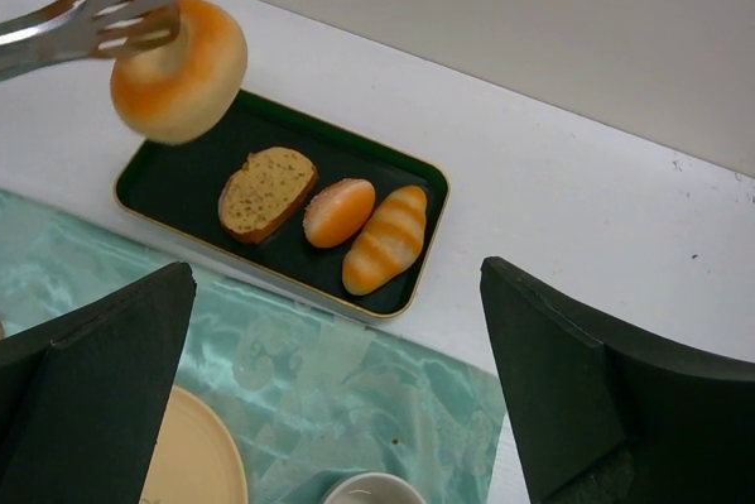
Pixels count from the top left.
to reach the orange bread roll seen at (172, 91) do the jaws go right? No
How far in front of the end effector tip, along its axis, is the orange bread roll seen at (172, 91) in cm? Approx. 15.5 centimeters
Would you say the dark tray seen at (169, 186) is less than 91 centimeters from the gripper's fingertips? Yes
Tell the distance of the fingers tips to the yellow plate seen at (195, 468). [cm] Approx. 33.4 centimeters
